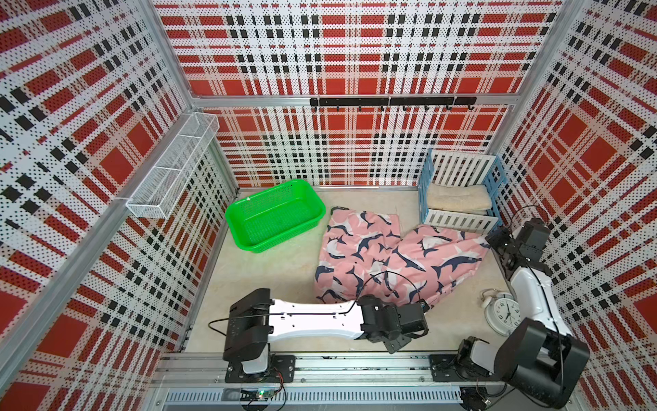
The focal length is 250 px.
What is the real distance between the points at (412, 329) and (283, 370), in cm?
43.8
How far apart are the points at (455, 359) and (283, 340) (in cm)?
57.6
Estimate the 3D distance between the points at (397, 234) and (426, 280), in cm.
23.7
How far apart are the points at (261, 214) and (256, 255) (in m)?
0.21
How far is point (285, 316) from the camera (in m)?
0.43
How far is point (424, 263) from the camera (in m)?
0.93
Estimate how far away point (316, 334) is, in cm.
44.6
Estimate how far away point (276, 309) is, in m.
0.44
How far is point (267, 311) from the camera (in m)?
0.47
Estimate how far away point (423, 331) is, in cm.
53.7
